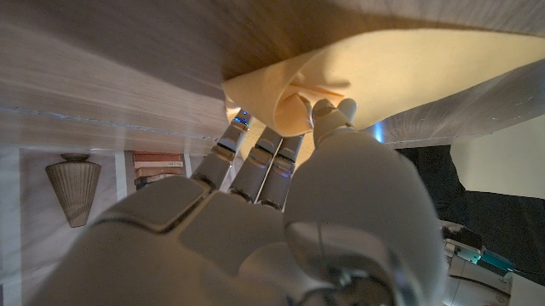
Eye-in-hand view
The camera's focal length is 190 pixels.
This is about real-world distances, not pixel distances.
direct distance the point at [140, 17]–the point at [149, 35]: 0.9 centimetres
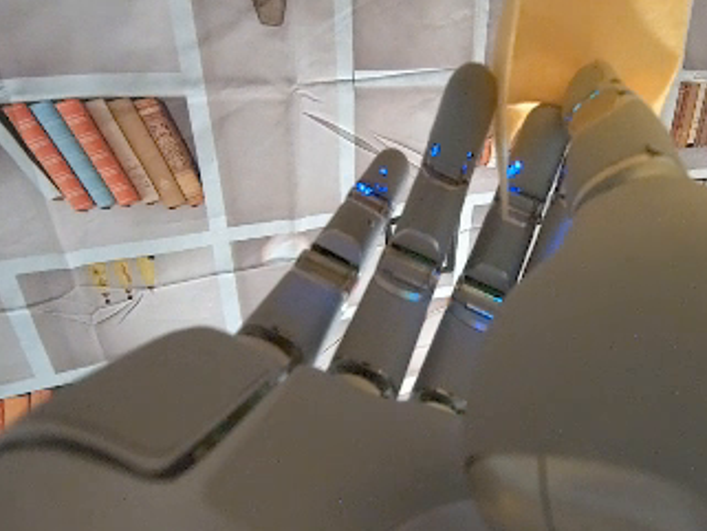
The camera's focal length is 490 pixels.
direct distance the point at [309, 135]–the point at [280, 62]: 7.3 centimetres
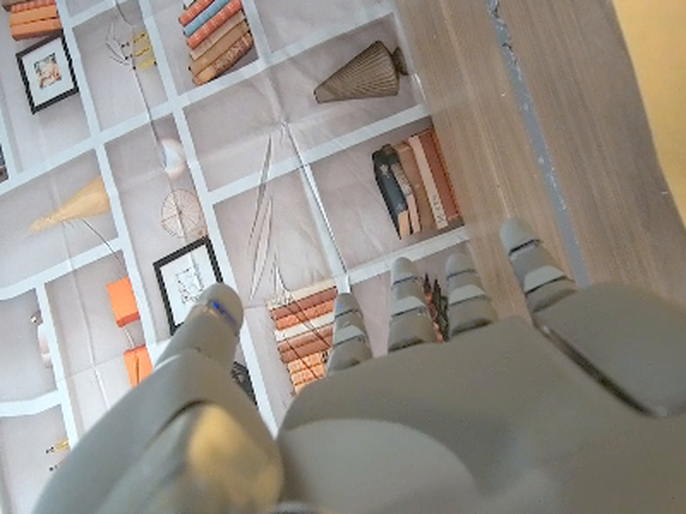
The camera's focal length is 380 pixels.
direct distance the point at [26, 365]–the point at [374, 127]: 61.0 centimetres
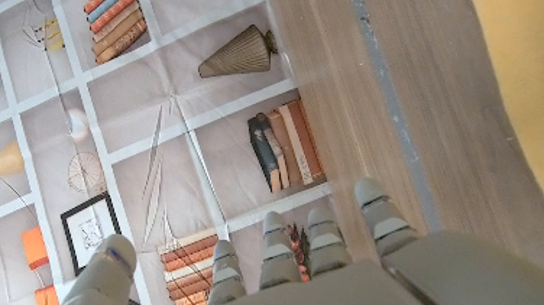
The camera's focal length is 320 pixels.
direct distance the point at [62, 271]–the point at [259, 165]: 36.2 centimetres
